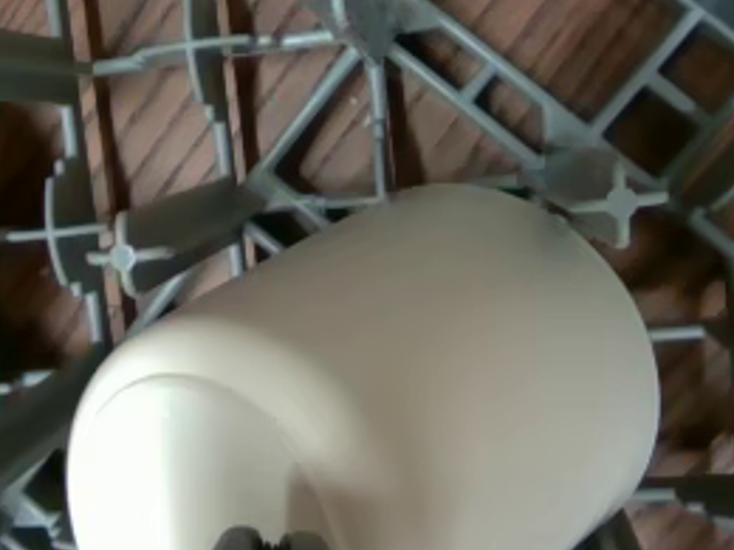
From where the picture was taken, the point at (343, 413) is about 107 millimetres away.
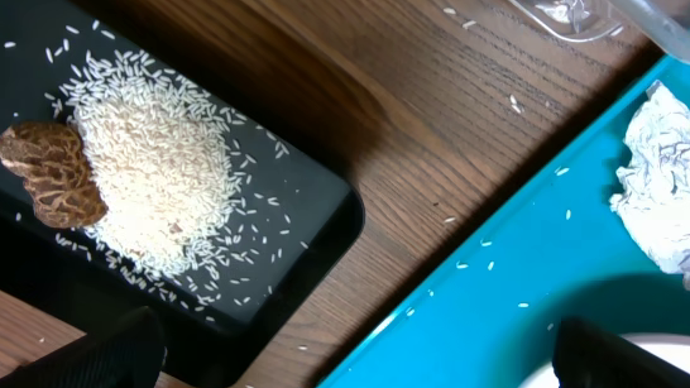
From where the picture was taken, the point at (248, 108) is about 230 millimetres away.
